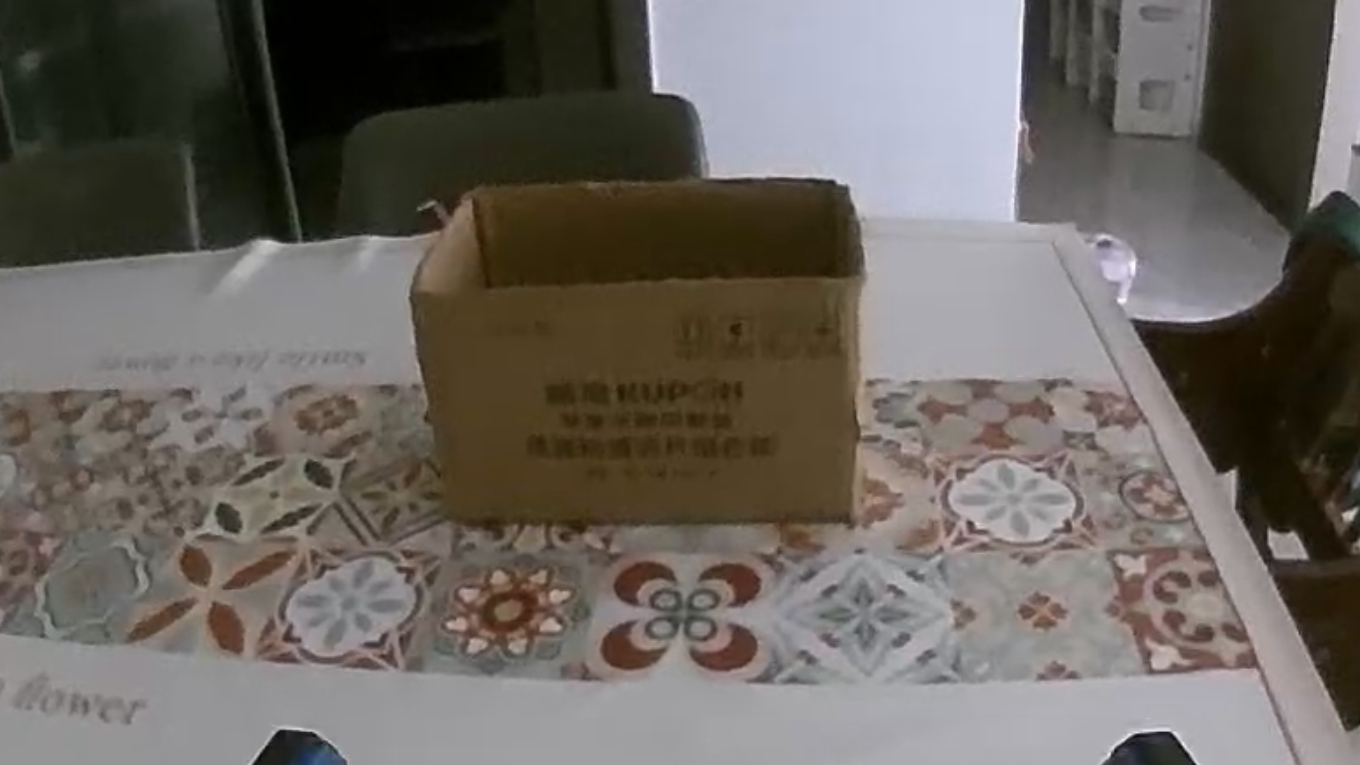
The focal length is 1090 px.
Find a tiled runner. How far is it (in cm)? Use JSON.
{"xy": [1023, 541], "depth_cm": 57.1}
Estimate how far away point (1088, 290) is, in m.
0.835
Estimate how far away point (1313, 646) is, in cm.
59.4
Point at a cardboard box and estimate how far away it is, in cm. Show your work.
Position in the image: (643, 350)
Edge pixels: (418, 351), (858, 351)
Span in the image = 858 - 418 = 440 px
True span ~ 22.3 cm
Depth = focal length * true span / span in the image = 1090 * 22.3 / 440 = 55.2 cm
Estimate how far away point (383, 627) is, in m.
0.535
